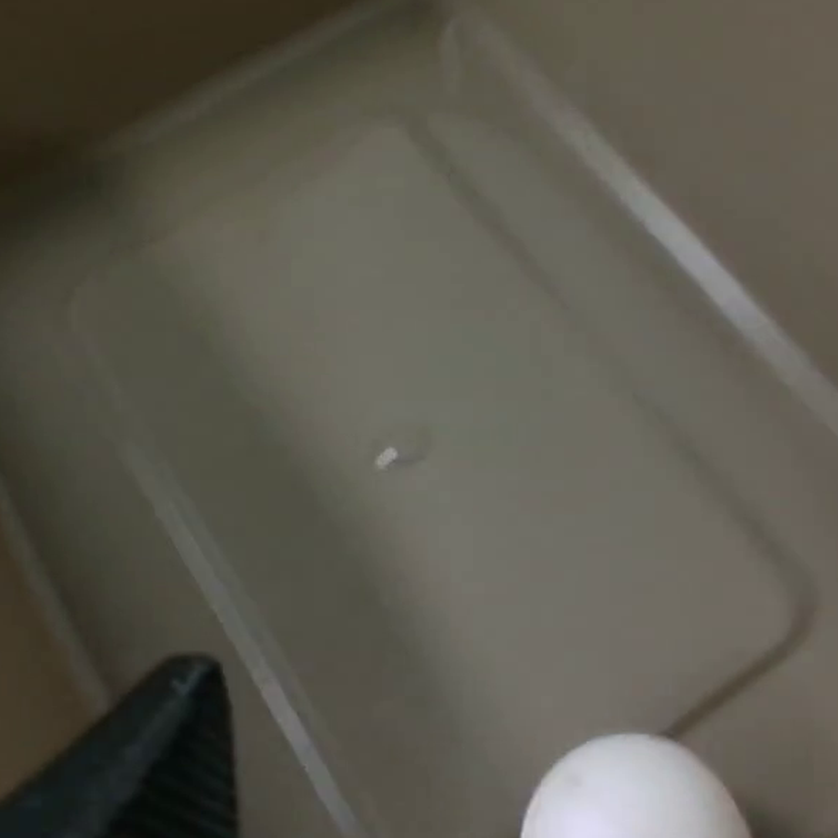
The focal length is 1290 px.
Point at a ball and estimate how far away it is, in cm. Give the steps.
Position in the image: (634, 824)
Opposite edges: (524, 817), (742, 817)
Apparent span = 742 - 524 = 218 px
True span ~ 3.5 cm
Depth = focal length * true span / apparent span = 1290 * 3.5 / 218 = 20.7 cm
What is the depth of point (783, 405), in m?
0.284
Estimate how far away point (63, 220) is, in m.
0.322
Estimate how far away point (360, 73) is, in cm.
34.2
